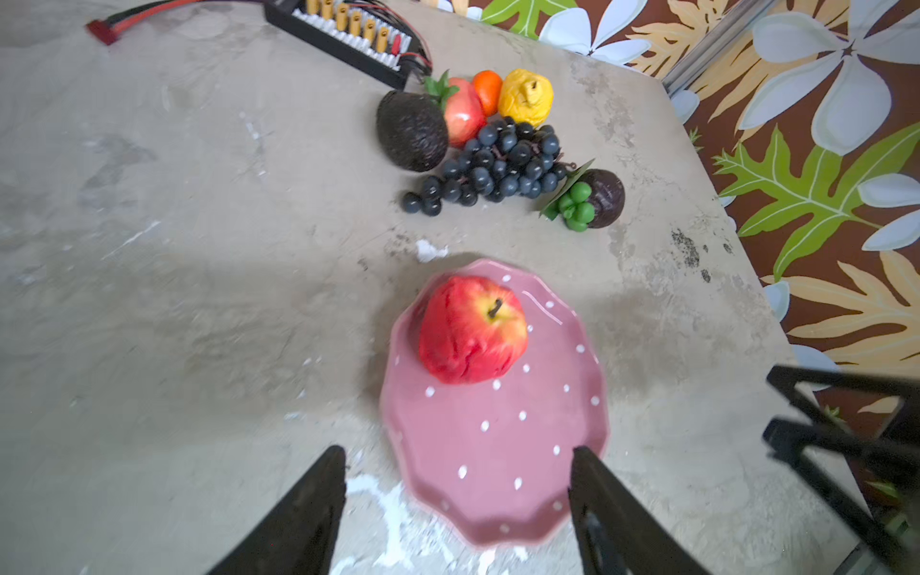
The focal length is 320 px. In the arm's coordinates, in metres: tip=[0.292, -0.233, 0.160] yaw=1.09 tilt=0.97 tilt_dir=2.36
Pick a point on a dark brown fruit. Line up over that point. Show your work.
Dark brown fruit: at (608, 194)
Spot straight below the gripper: (371, 455)
Offset right in the image ~ 0.208 m
Offset up in the image ~ 0.225 m
Image right, in the arm's axes = (cos(yaw), sin(yaw)) = (cos(1.09), sin(1.09)) = (0.462, 0.887)
Image up, in the arm's axes = (-sin(yaw), cos(yaw)) = (-0.887, 0.462)
Move = offset right * image right + offset up * image up = 0.208 * (0.462, 0.887) + 0.225 * (-0.887, 0.462) = (-0.103, 0.288) m
Target = tip + move = (0.292, -0.233) + (-0.103, 0.288) = (0.189, 0.055) m
Length of the move = sqrt((-0.103)**2 + 0.288**2) = 0.306 m
Lined up already (within 0.02 m)? 0.306 >= 0.02, so no
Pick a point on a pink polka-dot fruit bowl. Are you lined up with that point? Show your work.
Pink polka-dot fruit bowl: at (483, 440)
Spot straight below the gripper: (371, 455)
Offset right in the image ~ 0.080 m
Offset up in the image ~ 0.009 m
Image right, in the arm's axes = (cos(yaw), sin(yaw)) = (cos(1.09), sin(1.09)) = (0.462, 0.887)
Image up, in the arm's axes = (-sin(yaw), cos(yaw)) = (-0.887, 0.462)
Move = offset right * image right + offset up * image up = 0.080 * (0.462, 0.887) + 0.009 * (-0.887, 0.462) = (0.029, 0.075) m
Target = tip + move = (0.292, -0.233) + (0.029, 0.075) = (0.321, -0.158) m
Length of the move = sqrt(0.029**2 + 0.075**2) = 0.080 m
Lined up (within 0.02 m)? 0.080 >= 0.02, so no
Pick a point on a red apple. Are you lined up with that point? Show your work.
Red apple: at (474, 322)
Spot straight below the gripper: (371, 455)
Offset right in the image ~ 0.040 m
Offset up in the image ~ 0.068 m
Image right, in the arm's axes = (cos(yaw), sin(yaw)) = (cos(1.09), sin(1.09)) = (0.462, 0.887)
Image up, in the arm's axes = (-sin(yaw), cos(yaw)) = (-0.887, 0.462)
Move = offset right * image right + offset up * image up = 0.040 * (0.462, 0.887) + 0.068 * (-0.887, 0.462) = (-0.042, 0.067) m
Target = tip + move = (0.292, -0.233) + (-0.042, 0.067) = (0.250, -0.166) m
Length of the move = sqrt((-0.042)**2 + 0.067**2) = 0.079 m
Lined up (within 0.02 m)? 0.079 >= 0.02, so no
